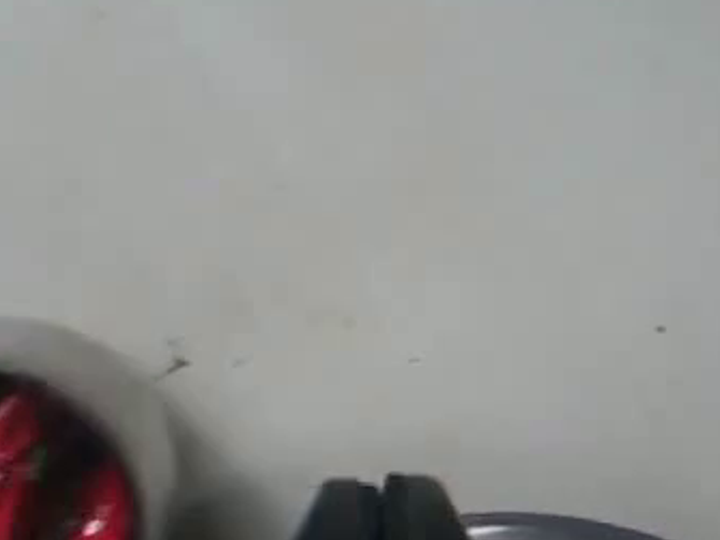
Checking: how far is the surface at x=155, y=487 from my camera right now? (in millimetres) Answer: Around 196 millimetres
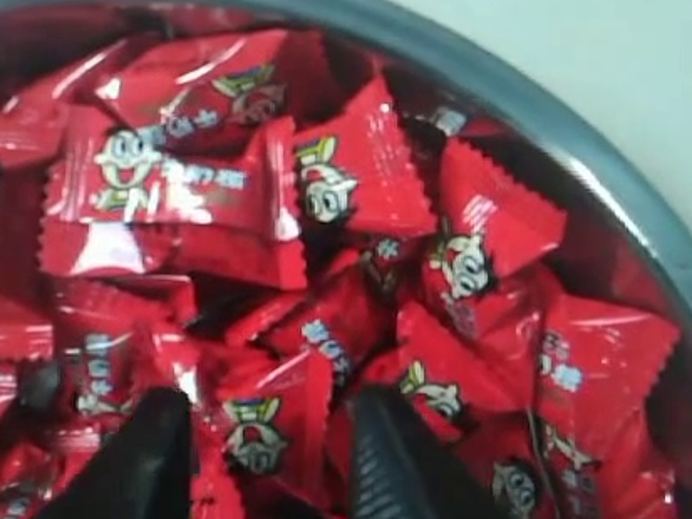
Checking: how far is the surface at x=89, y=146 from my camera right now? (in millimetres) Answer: Around 140 millimetres
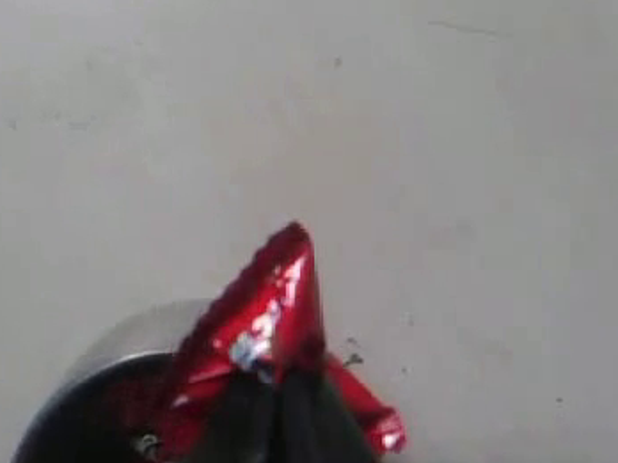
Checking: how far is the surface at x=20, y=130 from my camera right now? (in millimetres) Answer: Around 248 millimetres
